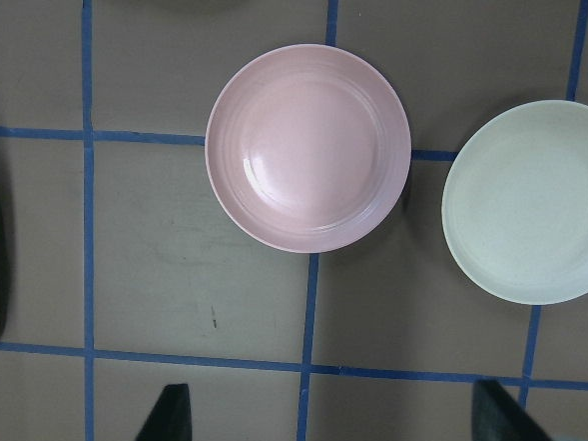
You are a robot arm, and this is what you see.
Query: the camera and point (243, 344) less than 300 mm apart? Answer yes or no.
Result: no
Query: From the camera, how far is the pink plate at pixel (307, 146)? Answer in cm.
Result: 47.7 cm
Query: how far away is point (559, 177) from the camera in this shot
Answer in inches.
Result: 18.4 in
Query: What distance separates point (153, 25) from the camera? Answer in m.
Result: 0.463 m
